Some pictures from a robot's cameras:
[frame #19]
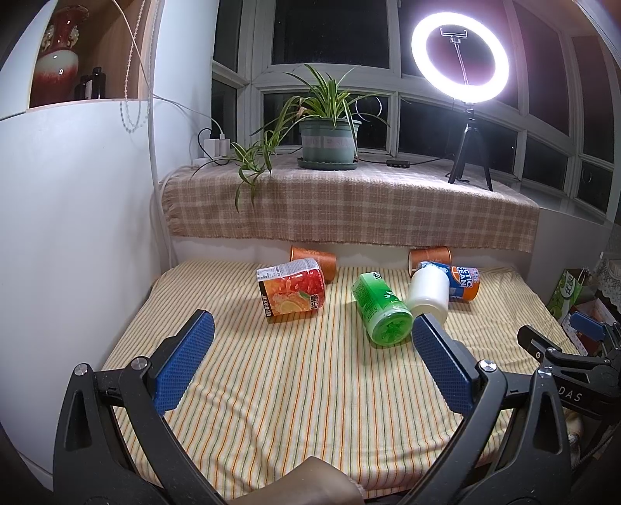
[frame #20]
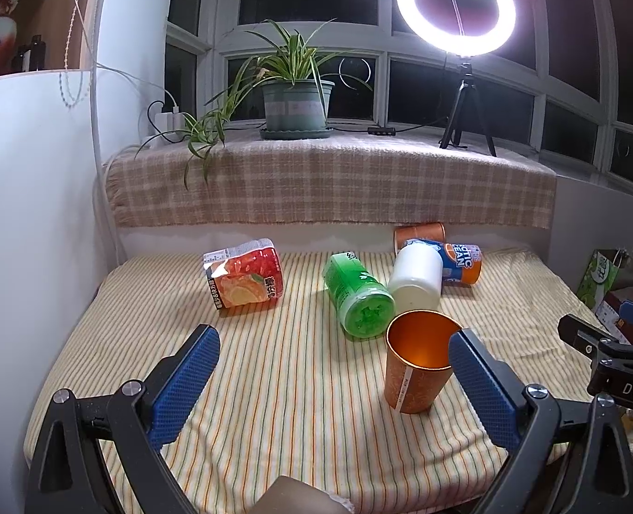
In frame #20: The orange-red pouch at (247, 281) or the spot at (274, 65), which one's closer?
The orange-red pouch at (247, 281)
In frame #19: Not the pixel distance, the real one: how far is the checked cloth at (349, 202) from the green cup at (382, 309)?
225 mm
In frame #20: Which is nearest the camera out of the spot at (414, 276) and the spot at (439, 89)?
The spot at (414, 276)
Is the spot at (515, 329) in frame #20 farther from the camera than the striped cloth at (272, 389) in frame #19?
Yes
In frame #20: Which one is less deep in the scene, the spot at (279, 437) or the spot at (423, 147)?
The spot at (279, 437)
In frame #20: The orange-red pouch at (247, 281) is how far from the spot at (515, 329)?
384 mm
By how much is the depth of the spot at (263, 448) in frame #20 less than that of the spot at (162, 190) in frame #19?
245 mm
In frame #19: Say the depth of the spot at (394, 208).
449 mm
